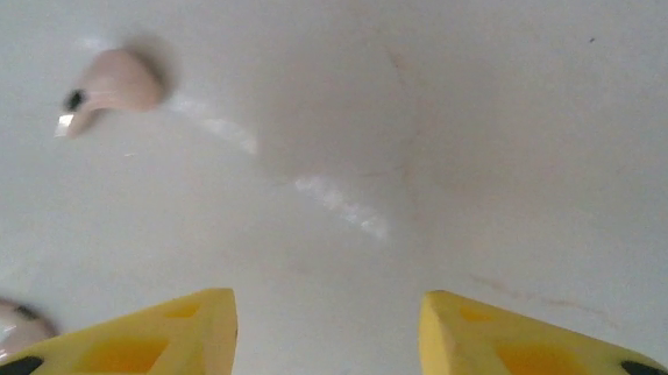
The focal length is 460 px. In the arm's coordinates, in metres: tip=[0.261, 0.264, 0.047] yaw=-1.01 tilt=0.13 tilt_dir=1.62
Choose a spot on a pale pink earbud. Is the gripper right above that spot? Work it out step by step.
Pale pink earbud: pixel (118, 82)
Going straight down, the gripper lands at: (339, 230)
Gap right in the picture ~ -0.055 m
Gap up in the picture ~ 0.039 m
Picture right, in the arm's axes = (cos(yaw), sin(yaw)) = (cos(-1.01), sin(-1.01)) = (0.532, -0.847)
Picture up, in the arm's axes = (-sin(yaw), cos(yaw)) = (0.847, 0.532)
Move = gap right * picture right + gap up * picture up = -0.055 * (0.532, -0.847) + 0.039 * (0.847, 0.532) = (0.004, 0.067) m
New position = tip + move = (0.261, 0.264) + (0.004, 0.067) = (0.265, 0.331) m
Length of the move = sqrt(0.004**2 + 0.067**2) = 0.067 m
Lined up (within 0.02 m)? 0.067 >= 0.02, so no
